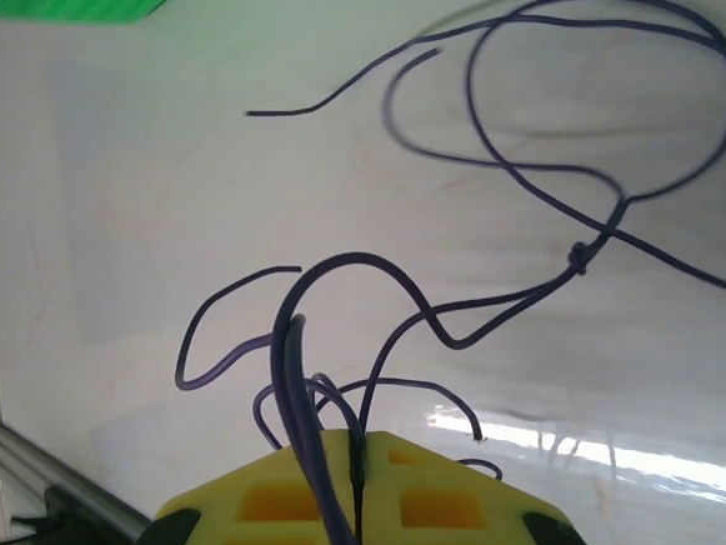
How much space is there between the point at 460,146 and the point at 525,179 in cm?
2.6

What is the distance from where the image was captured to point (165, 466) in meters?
0.334

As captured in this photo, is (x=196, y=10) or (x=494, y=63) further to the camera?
(x=196, y=10)

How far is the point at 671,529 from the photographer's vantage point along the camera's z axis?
14.3 centimetres

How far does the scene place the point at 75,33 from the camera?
33.7 centimetres

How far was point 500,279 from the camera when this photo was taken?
0.547ft

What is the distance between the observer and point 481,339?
174 mm

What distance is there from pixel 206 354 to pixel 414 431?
0.143 m

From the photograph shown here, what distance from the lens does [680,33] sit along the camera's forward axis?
5.05 inches

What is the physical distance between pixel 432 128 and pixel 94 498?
1.404 ft

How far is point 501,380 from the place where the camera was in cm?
17.1

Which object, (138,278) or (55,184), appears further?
(55,184)

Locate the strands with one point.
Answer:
(577, 259)

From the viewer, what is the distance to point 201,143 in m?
0.262

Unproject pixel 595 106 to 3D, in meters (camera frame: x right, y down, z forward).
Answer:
(0.067, -0.048, 0.142)

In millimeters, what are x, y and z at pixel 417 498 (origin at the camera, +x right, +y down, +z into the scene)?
(8, 33, 71)

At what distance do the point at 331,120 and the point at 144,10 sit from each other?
0.142 metres

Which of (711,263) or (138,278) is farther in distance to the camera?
(138,278)
